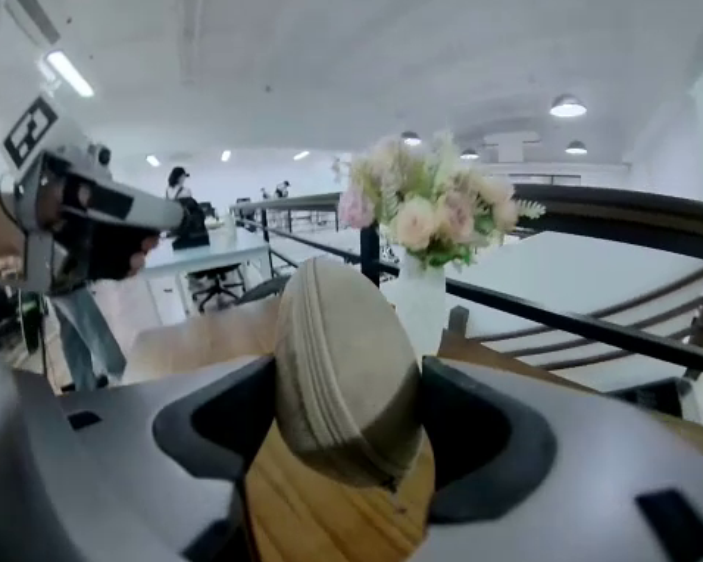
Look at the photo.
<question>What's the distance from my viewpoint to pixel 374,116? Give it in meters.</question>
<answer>4.308 m</answer>
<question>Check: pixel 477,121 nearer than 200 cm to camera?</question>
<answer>no</answer>
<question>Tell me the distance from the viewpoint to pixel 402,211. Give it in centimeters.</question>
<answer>19.1 cm</answer>
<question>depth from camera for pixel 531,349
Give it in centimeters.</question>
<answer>148.6 cm</answer>
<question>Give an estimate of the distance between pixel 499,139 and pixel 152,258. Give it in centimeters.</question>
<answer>681.5 cm</answer>
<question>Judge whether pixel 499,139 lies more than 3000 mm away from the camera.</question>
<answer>yes</answer>
